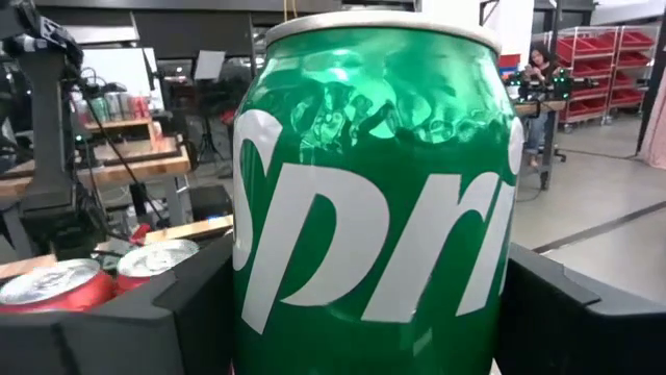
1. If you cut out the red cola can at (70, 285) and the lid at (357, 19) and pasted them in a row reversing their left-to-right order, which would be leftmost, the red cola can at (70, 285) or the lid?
the lid
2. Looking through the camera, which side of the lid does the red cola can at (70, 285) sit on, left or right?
left
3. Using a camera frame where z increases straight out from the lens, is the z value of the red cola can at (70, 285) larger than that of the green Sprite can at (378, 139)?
yes
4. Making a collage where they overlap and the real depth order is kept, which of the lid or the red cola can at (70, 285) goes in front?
the lid
